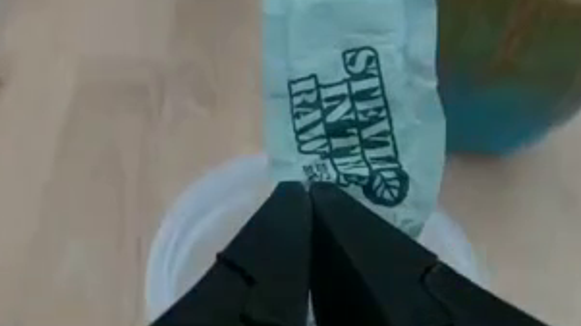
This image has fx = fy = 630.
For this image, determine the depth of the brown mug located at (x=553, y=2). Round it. The estimated depth of the brown mug located at (x=553, y=2) from the camera is 9 in.
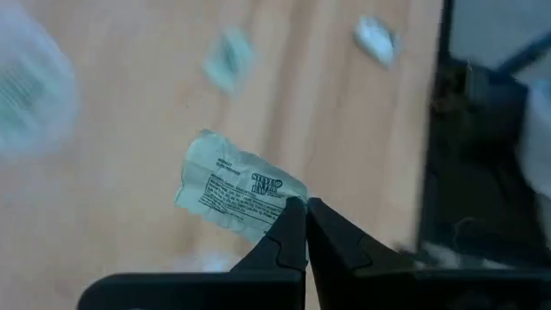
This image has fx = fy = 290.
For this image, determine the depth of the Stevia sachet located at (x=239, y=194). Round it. The estimated depth of the Stevia sachet located at (x=239, y=194) from the camera is 4 in.
